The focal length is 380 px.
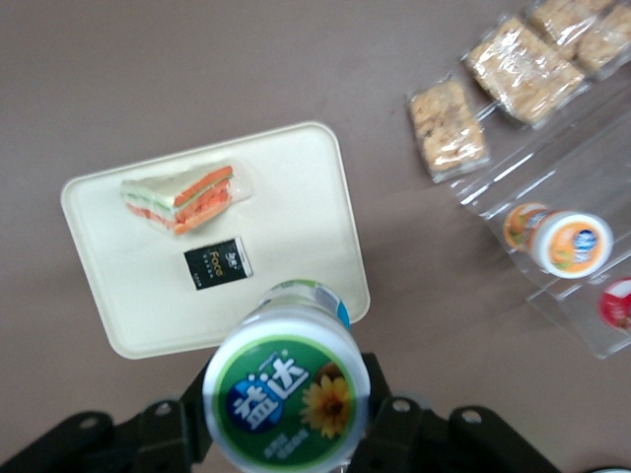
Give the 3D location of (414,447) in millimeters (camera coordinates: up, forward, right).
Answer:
(-47, 84, 21)

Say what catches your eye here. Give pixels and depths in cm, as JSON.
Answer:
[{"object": "tray", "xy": [316, 186], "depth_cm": 48.3}]

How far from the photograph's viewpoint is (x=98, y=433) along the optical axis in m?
0.096

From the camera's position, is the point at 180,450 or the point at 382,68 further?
the point at 382,68

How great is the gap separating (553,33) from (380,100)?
19.1 centimetres

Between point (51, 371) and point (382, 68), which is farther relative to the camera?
point (51, 371)

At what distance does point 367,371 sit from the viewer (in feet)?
0.417

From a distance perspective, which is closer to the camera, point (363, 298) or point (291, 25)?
point (291, 25)

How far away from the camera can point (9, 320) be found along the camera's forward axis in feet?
1.856

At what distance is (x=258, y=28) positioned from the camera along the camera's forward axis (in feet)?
1.482

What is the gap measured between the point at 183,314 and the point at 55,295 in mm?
195

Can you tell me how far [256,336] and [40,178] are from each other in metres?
0.545

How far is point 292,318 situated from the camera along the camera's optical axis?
0.123 meters

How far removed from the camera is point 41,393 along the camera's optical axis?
0.587 metres

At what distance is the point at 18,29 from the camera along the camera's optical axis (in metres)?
0.477

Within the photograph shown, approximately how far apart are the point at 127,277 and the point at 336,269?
294 mm

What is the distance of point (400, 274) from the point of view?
1.636ft

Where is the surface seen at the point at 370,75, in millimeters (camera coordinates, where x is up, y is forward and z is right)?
(193, 452, 60)
